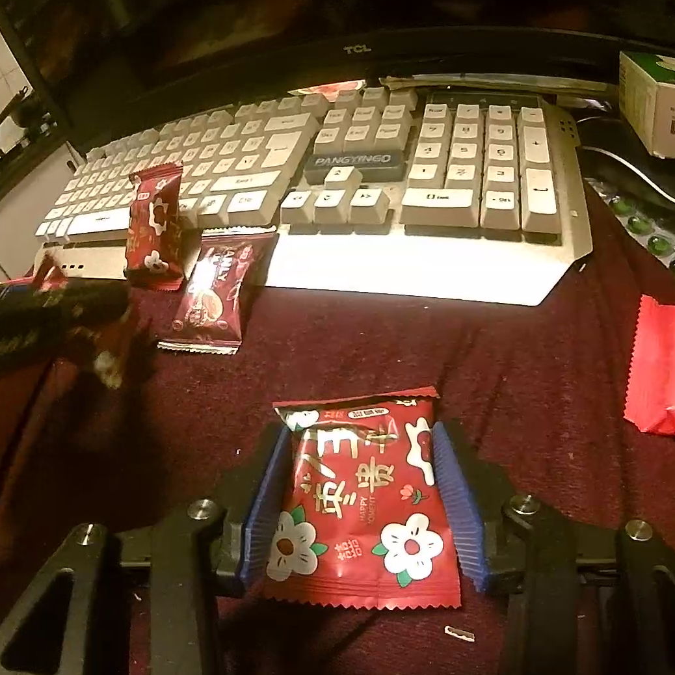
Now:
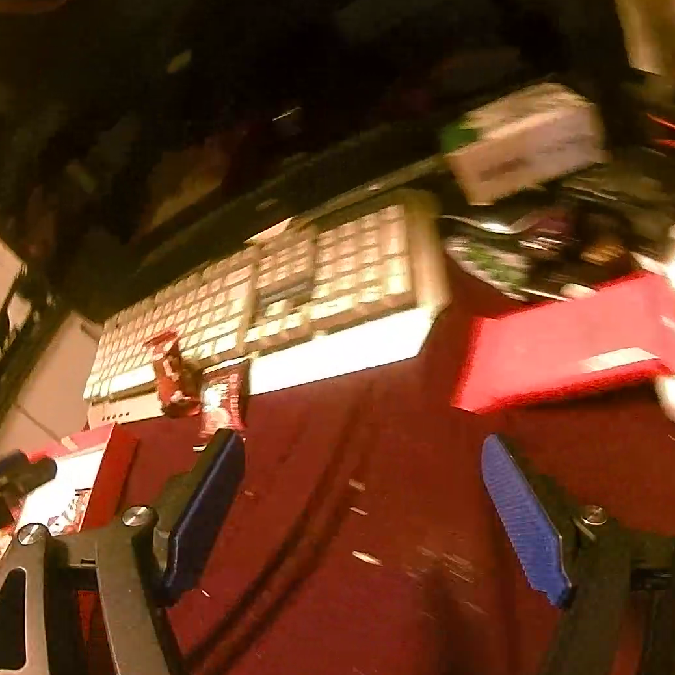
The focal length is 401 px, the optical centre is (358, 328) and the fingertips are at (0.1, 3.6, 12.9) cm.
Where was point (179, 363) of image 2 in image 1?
[170, 213]
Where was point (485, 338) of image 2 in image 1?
[658, 328]
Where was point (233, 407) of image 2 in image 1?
[232, 295]
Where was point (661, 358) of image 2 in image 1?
out of view
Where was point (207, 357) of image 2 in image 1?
[212, 214]
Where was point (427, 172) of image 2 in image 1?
[557, 93]
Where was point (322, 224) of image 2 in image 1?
[426, 95]
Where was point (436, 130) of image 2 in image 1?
[619, 53]
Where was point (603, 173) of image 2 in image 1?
out of view
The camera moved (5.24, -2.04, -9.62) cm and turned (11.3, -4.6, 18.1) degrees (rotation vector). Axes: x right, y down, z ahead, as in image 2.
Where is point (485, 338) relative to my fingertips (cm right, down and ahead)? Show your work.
Same point in image 1: (658, 328)
Lens distortion: too large to triangulate
Depth by eye ≈ 20.9 cm
Right of the camera ≈ 6.8 cm
Down from the camera ≈ 0.5 cm
Offset = (right, down, depth) - fingertips = (6.8, 0.5, 20.9) - (0.1, 3.6, 12.9) = (6.7, -3.1, 8.0) cm
Between the fingers? no
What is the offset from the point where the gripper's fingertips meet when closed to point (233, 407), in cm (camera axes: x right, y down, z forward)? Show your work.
Same point in image 1: (232, 295)
Lens distortion: too large to triangulate
Depth by eye ≈ 28.4 cm
Right of the camera ≈ -9.4 cm
Down from the camera ≈ 5.9 cm
Offset = (right, down, depth) - fingertips = (-9.4, 5.9, 28.4) - (0.1, 3.6, 12.9) = (-9.5, 2.3, 15.5) cm
Between the fingers? no
